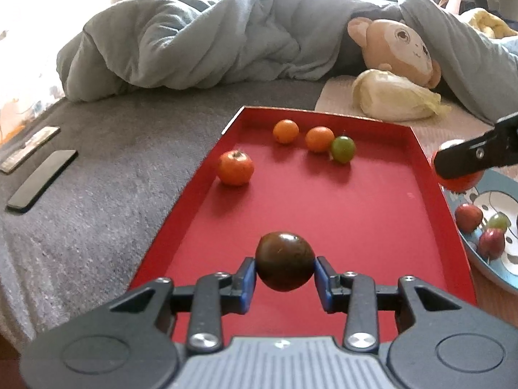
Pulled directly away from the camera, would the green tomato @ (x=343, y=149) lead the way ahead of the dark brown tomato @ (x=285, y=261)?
yes

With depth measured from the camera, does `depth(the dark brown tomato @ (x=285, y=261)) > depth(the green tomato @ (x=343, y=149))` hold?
no

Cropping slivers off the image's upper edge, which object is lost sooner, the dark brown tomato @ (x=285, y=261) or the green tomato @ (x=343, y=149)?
the green tomato

